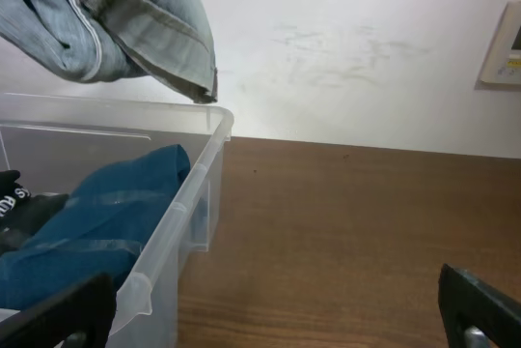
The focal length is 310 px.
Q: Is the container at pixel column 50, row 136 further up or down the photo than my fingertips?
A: up
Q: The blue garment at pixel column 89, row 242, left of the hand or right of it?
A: left
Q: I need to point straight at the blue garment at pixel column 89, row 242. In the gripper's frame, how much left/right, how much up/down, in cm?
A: left: 14.0 centimetres, then down: 8.3 centimetres
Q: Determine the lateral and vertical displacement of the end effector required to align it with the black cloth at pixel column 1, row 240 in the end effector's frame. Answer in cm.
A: left: 23.9 centimetres, then down: 10.1 centimetres
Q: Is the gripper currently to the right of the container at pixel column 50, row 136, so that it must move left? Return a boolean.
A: true
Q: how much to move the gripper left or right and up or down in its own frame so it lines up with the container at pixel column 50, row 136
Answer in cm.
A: left: 26.1 centimetres, then down: 4.6 centimetres
